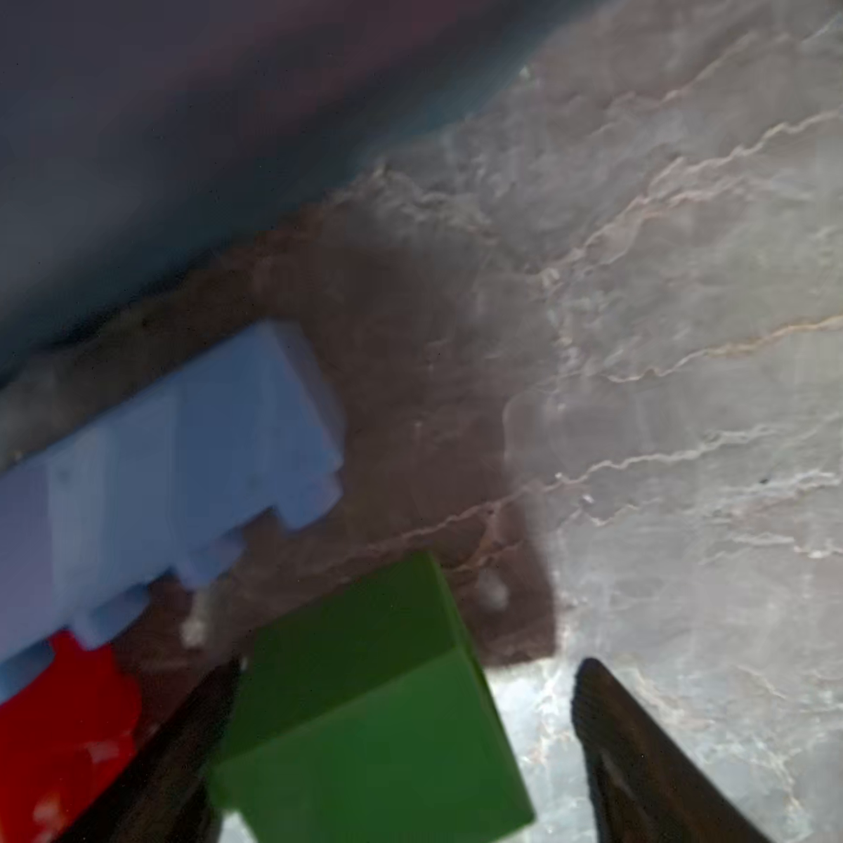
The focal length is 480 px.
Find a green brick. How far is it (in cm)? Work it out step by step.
Position in the image: (362, 747)
Edge pixels: (210, 789), (486, 684)
Size in the image = √((486 − 210)² + (789 − 684)²) = 295 px
Actual size ≈ 4.2 cm
Distance = focal length × actual size / size in the image = 480 × 4.2 / 295 = 6.8 cm
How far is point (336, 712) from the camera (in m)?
0.07
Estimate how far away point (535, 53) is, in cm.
8.3
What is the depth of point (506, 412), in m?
0.09
